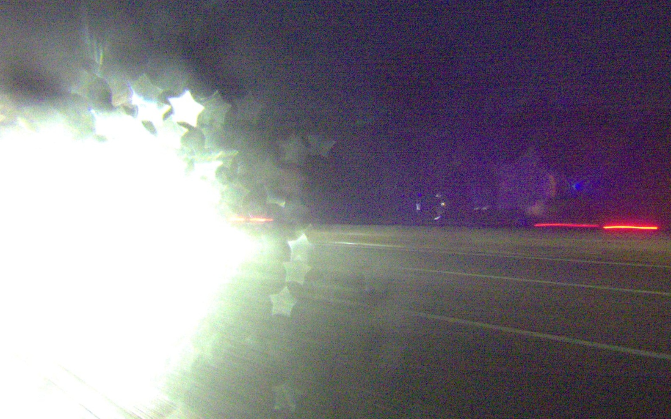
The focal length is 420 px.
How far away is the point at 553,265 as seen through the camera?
1026 centimetres

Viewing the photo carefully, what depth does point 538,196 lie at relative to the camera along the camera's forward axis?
1503 inches

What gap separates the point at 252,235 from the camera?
2106 centimetres

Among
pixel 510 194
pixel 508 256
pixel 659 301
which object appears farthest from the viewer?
pixel 510 194

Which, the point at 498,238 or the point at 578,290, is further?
the point at 498,238

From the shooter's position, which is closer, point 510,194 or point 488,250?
point 488,250

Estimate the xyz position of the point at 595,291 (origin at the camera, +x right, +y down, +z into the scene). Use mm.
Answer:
(4484, 1373, 7569)

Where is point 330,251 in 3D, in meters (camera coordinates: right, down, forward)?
(-0.17, 1.42, 14.75)

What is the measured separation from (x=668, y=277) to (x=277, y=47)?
10.0 metres

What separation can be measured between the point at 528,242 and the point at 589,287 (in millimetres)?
5524

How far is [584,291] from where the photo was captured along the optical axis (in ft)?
24.8

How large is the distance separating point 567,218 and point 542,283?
14704mm

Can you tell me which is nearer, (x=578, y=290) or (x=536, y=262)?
(x=578, y=290)

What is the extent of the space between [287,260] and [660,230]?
11.4m

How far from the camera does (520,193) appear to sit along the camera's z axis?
3989 centimetres

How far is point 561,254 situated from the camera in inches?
489

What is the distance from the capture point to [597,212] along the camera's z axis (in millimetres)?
20393

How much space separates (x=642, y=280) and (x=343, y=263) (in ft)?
20.9

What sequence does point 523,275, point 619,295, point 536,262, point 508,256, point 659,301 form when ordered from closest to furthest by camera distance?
1. point 659,301
2. point 619,295
3. point 523,275
4. point 536,262
5. point 508,256

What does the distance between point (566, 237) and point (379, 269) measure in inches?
239

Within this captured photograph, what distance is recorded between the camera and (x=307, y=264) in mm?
11303

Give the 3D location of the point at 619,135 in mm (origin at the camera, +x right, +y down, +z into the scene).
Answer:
(33737, -8650, 51964)

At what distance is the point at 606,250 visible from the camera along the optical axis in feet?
38.8
